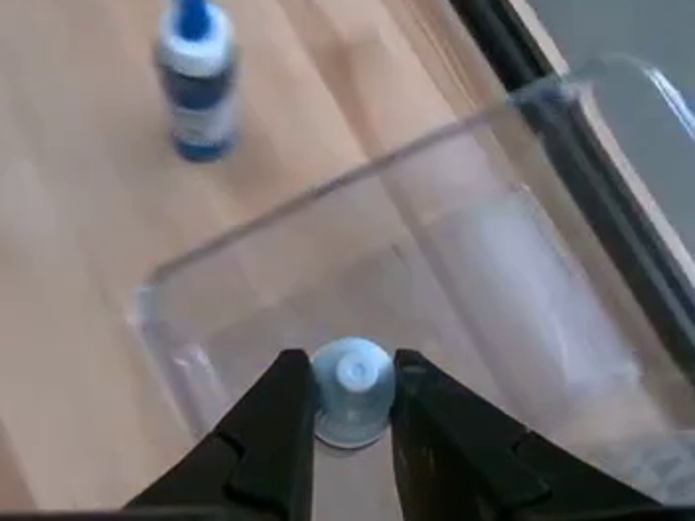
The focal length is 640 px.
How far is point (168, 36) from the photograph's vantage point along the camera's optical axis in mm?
247

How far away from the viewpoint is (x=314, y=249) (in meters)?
0.33

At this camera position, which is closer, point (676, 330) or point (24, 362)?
point (24, 362)

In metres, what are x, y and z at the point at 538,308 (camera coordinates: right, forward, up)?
(0.099, 0.348, -0.026)

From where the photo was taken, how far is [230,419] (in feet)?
0.26

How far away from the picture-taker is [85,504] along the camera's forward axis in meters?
0.28

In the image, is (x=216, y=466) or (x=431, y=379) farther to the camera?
(x=431, y=379)

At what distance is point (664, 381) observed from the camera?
351 mm

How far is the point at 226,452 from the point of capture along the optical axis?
0.225ft

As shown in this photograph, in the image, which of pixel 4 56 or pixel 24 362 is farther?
pixel 4 56

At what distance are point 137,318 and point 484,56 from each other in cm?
24.6

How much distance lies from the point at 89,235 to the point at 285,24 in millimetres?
162

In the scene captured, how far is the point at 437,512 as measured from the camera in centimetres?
7.9

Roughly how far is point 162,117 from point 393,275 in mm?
148

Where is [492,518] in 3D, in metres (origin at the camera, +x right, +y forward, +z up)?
(0.014, 0.063, -0.025)

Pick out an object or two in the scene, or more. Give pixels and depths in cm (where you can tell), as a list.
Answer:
- clear bin (680,247)
- food coloring bottle (348,385): 10.0 cm

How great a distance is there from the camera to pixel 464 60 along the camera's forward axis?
14.93 inches

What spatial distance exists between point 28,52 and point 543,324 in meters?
0.31
